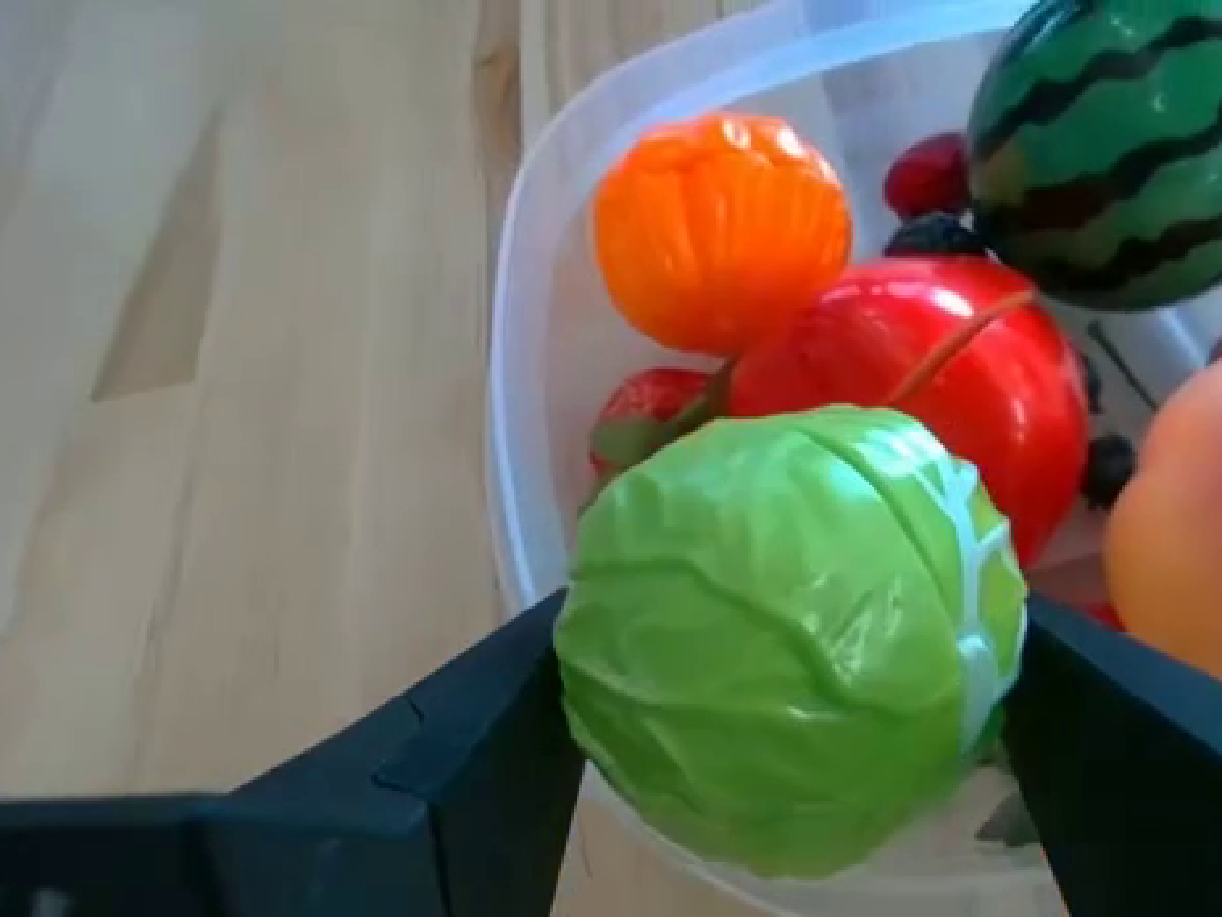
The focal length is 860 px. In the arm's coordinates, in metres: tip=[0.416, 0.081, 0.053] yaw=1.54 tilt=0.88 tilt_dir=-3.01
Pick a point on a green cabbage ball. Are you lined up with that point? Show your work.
Green cabbage ball: at (780, 633)
Spot straight below the gripper: (797, 624)
Error right in the image ≈ 0.002 m
Error up in the image ≈ -0.013 m
Image right, in the arm's axes = (cos(yaw), sin(yaw)) = (cos(1.54), sin(1.54)) = (0.031, 1.000)
Image up, in the arm's axes = (-sin(yaw), cos(yaw)) = (-1.000, 0.031)
Move = error right × image right + error up × image up = 0.002 × (0.031, 1.000) + (-0.013) × (-1.000, 0.031) = (0.013, 0.002) m
New position = tip + move = (0.416, 0.081) + (0.013, 0.002) = (0.429, 0.083) m
Length of the move = √(0.013² + 0.002²) = 0.013 m
Lined up (within 0.02 m)? 0.013 < 0.02, so yes
